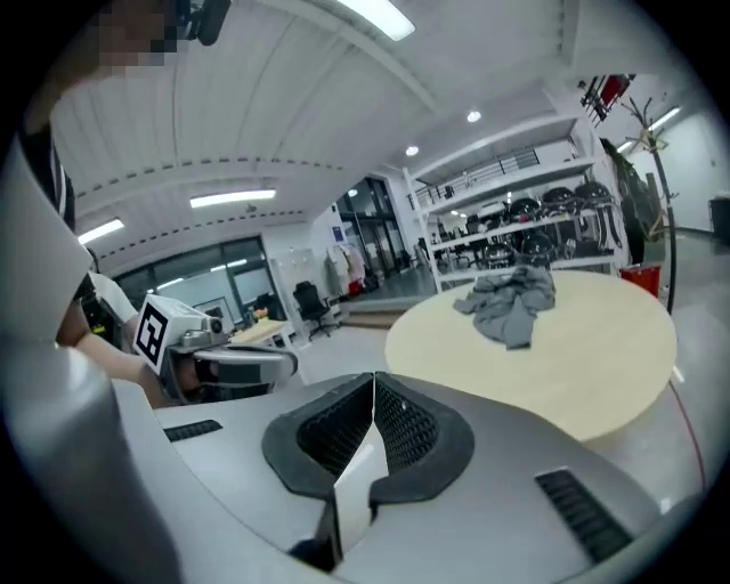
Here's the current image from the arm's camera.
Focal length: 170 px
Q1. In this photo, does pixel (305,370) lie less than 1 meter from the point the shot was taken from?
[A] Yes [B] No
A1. B

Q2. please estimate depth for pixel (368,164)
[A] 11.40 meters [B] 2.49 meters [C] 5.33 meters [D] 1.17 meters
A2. B

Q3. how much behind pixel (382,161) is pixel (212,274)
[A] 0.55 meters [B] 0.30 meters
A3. A

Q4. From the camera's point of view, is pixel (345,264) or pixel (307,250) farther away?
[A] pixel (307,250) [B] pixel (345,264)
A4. B

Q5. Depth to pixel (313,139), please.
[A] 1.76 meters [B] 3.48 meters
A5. A

